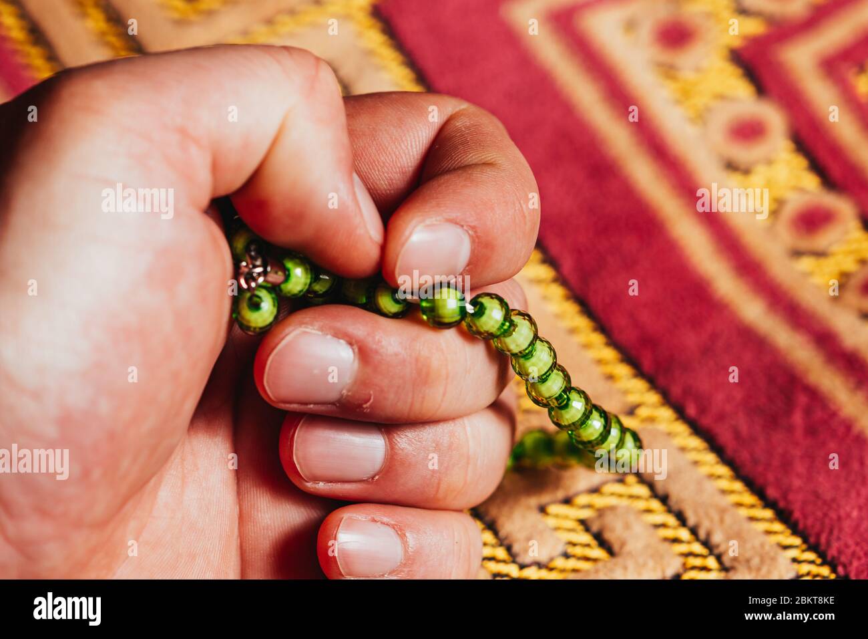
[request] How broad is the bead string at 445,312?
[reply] 0.8 centimetres
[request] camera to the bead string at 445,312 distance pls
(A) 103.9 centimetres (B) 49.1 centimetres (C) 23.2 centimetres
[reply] C
